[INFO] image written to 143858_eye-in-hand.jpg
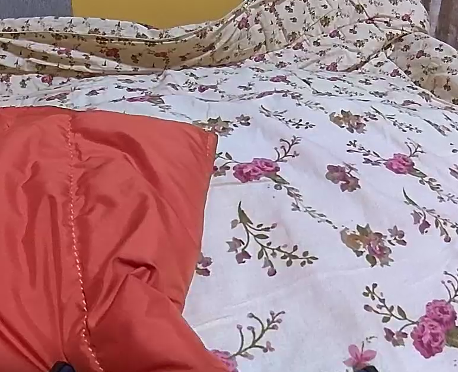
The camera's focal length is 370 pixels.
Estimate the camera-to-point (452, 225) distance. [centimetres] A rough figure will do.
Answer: 18
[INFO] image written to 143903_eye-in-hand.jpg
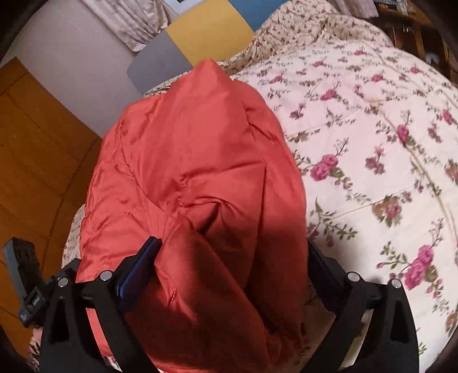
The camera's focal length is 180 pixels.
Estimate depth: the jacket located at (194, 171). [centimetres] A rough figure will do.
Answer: 13
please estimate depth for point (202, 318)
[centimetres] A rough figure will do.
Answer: 7
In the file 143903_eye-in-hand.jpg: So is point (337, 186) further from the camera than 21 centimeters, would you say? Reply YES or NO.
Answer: NO
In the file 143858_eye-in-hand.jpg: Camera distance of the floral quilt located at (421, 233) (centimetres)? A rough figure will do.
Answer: 17
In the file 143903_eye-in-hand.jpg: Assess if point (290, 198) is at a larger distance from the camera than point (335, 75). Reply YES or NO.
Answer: NO
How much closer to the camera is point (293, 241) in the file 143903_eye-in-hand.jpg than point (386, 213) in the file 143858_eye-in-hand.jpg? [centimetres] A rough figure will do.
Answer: 8
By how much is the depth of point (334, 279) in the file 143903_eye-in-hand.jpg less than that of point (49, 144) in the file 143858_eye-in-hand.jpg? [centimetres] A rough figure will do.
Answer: 9
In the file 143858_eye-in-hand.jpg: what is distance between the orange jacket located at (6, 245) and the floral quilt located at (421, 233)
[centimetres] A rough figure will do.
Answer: 19
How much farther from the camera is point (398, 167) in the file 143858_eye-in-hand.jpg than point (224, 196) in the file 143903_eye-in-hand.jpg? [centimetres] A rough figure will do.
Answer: 11
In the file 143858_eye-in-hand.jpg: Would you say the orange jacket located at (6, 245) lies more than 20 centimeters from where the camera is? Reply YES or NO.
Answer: NO
